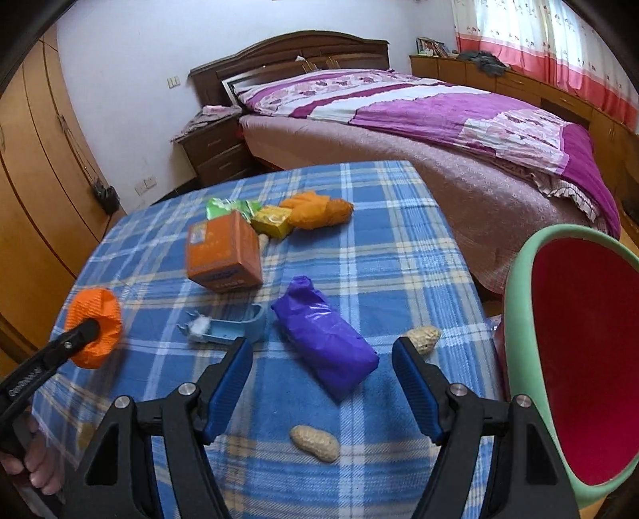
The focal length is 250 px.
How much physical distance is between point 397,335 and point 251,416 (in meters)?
0.105

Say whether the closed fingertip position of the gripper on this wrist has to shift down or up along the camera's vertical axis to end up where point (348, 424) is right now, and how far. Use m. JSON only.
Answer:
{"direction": "down", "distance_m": 0.044}

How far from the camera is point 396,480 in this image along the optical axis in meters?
0.090

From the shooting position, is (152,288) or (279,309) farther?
(152,288)

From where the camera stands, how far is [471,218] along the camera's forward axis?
1.660 feet

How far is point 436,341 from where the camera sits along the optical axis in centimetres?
12.8

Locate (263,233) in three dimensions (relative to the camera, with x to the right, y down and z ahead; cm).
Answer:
(-5.7, -4.3, 23.7)

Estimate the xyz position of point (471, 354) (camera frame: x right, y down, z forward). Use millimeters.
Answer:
(94, 48, 127)

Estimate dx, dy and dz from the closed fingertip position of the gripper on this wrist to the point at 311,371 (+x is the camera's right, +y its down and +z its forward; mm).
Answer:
(-7, 21, 12)

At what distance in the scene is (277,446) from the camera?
0.371 ft

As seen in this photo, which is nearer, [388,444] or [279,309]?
[388,444]

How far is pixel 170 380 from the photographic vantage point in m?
0.149

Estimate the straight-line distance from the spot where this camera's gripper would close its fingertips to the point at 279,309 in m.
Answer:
0.040

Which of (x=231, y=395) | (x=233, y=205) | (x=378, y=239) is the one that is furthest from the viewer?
(x=233, y=205)

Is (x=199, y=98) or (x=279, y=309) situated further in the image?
(x=199, y=98)

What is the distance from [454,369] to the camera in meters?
0.125

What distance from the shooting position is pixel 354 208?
24.4cm

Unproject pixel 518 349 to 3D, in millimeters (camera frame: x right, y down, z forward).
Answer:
(109, 40, 98)

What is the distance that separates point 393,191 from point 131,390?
32.8cm

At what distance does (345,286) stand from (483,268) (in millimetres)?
548

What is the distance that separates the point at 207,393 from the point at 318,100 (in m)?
1.429

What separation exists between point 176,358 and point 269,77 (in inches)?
82.27

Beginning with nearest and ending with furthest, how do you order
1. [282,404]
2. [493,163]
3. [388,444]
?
1. [388,444]
2. [282,404]
3. [493,163]

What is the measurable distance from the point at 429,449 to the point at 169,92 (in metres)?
2.126

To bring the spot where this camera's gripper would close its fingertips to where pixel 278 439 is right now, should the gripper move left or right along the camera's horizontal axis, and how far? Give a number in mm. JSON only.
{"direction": "left", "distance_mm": 25}

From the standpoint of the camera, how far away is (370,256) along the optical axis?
196mm

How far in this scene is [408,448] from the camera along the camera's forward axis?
0.101 meters
